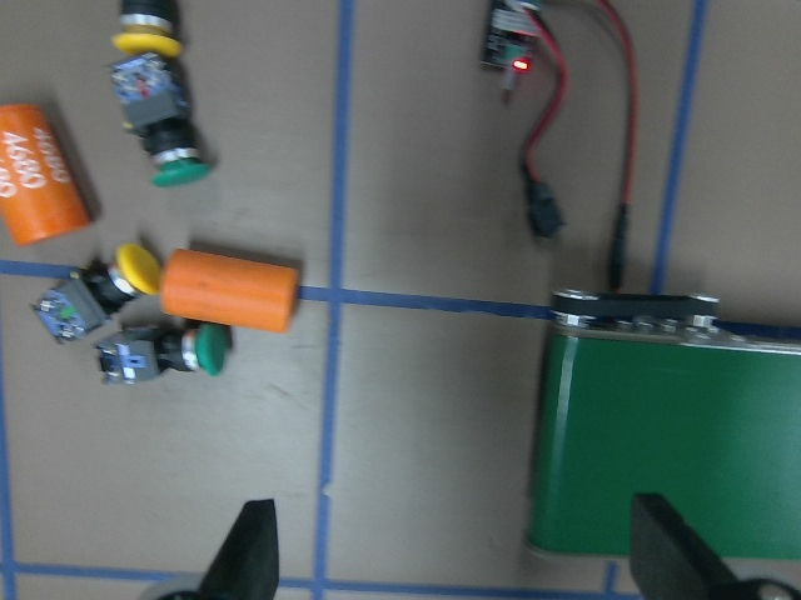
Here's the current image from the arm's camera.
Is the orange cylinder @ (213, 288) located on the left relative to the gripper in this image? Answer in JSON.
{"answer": true}
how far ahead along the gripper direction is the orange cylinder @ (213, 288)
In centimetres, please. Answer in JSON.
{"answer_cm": 22.2}
